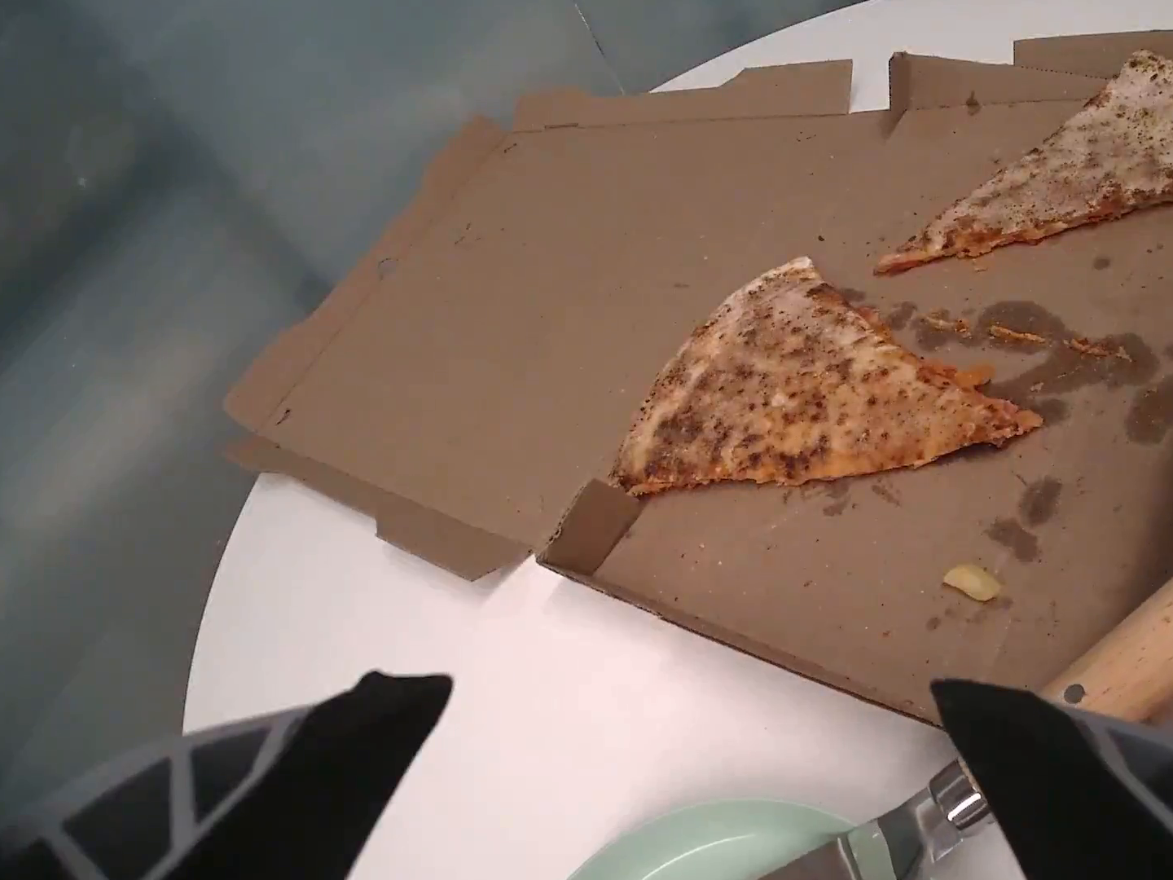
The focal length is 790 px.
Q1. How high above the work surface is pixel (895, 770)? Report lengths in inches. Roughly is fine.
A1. Around 0 in.

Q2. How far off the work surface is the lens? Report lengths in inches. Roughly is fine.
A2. Around 11 in.

